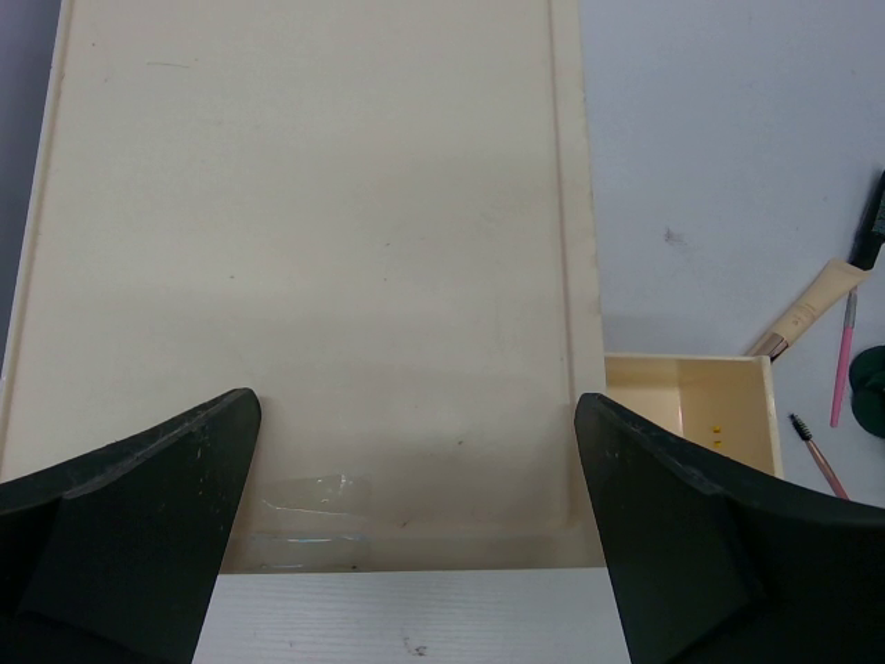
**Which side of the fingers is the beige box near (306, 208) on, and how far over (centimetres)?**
3.4 left

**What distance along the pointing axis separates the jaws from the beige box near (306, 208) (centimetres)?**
5.1

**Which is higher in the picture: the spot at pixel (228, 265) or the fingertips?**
the spot at pixel (228, 265)

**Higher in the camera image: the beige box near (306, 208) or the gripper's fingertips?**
the beige box near (306, 208)

